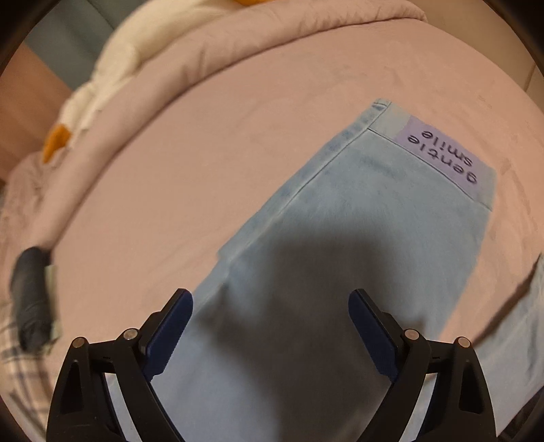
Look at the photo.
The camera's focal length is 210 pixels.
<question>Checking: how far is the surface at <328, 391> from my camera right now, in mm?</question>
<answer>About 106 mm.</answer>
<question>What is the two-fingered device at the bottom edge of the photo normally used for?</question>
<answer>It is used for grasping and picking up objects.</answer>
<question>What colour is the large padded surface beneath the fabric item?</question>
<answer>Pale pink</answer>
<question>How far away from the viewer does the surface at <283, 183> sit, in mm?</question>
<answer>About 161 mm.</answer>
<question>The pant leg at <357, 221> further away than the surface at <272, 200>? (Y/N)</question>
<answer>N.</answer>
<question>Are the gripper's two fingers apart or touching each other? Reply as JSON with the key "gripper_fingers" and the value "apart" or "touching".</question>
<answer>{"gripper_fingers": "apart"}</answer>
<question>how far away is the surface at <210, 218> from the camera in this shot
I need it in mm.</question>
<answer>About 173 mm.</answer>
